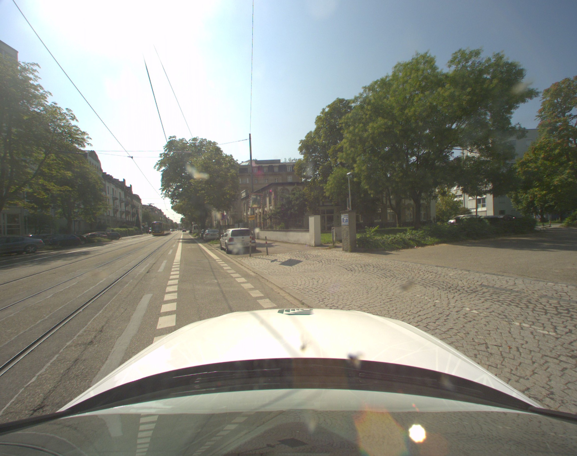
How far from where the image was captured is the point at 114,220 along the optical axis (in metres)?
64.2

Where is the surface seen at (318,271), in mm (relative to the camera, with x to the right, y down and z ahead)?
(835, 1422, 7029)

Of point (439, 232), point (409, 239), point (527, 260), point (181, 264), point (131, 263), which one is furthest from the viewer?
point (439, 232)

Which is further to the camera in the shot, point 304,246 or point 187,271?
point 304,246

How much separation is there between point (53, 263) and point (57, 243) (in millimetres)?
19416

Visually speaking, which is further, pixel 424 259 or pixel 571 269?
pixel 424 259

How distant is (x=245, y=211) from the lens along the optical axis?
1966 inches

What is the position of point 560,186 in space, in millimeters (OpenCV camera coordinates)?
(27217, -3997, 21932)

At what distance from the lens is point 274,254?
10811 millimetres

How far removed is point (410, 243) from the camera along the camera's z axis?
10733 millimetres

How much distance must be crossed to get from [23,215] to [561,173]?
66.0 meters

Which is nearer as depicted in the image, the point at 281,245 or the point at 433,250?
the point at 433,250

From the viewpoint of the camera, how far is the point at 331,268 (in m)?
7.27

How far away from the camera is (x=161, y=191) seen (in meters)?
36.6

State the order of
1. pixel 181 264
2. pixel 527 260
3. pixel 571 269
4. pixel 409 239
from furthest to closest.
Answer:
1. pixel 409 239
2. pixel 181 264
3. pixel 527 260
4. pixel 571 269

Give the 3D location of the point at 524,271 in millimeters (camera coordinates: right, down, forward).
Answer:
(5750, 1091, 5354)

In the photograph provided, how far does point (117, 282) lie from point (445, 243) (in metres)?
14.2

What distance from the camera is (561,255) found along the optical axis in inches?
291

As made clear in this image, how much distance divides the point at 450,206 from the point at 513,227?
111ft

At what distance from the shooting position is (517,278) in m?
4.78

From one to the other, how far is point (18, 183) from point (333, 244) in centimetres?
2583

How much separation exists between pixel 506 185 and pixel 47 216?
174 ft

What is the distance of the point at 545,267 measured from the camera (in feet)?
18.8
